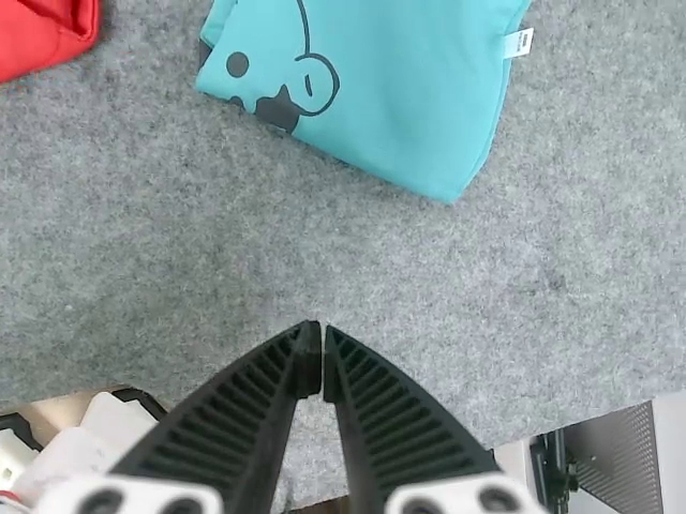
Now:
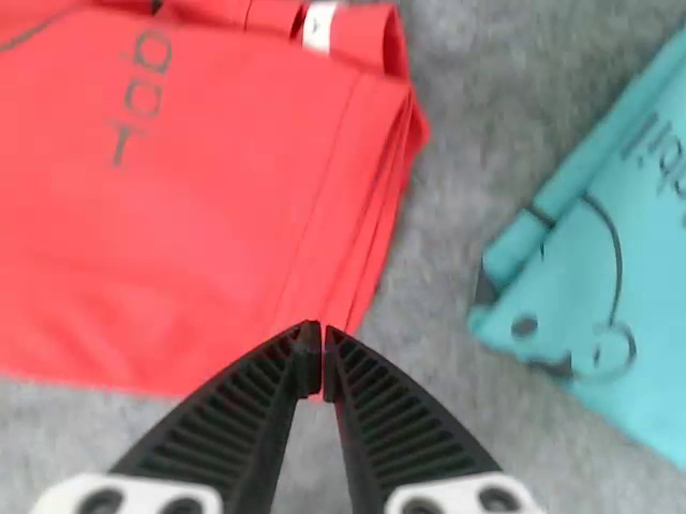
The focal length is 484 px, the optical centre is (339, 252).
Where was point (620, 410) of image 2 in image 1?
[347, 141]
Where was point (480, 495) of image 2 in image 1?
on the gripper
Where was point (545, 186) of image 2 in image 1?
out of view
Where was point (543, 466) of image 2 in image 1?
[315, 230]
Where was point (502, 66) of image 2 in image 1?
out of view
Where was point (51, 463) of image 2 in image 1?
out of view
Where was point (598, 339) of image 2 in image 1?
[303, 69]
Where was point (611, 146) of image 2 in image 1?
out of view
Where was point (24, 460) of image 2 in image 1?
out of view
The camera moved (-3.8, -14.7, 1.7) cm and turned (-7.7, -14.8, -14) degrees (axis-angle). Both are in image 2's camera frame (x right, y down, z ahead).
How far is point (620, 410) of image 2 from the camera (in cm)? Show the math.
In image 1: (347, 141)
Lens distortion: small
Corrected for the turn = (347, 141) rotated by (7.7, 14.8, 14) degrees = (516, 85)
Shift in y = 85 − 410 = -325 px
Pixels from centre = 85 − 252 = -167 px
Depth = (focal length × move down − pixels from centre × move ahead) ÷ shift = (484 × (-14.7) − (-167) × 1.7) ÷ (-325) = (-7114.8 − (-283.9)) ÷ (-325) = -6830.9 ÷ (-325) = 21.0 cm
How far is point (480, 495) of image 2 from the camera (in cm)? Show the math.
In image 1: it moves with the camera, so can't triangulate
Estimated depth ≈ 7.4 cm
